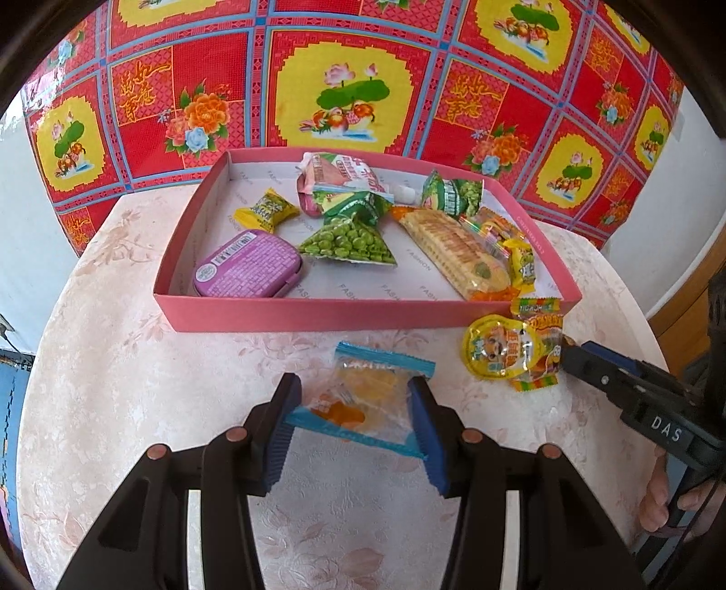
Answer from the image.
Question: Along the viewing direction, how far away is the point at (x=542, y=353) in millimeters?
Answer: 131 millimetres

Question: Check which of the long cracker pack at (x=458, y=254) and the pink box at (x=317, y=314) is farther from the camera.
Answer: the long cracker pack

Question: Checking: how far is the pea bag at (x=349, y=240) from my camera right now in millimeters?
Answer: 158 millimetres

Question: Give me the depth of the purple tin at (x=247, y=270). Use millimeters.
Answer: 141 millimetres

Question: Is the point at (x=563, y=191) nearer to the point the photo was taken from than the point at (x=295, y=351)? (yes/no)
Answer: no

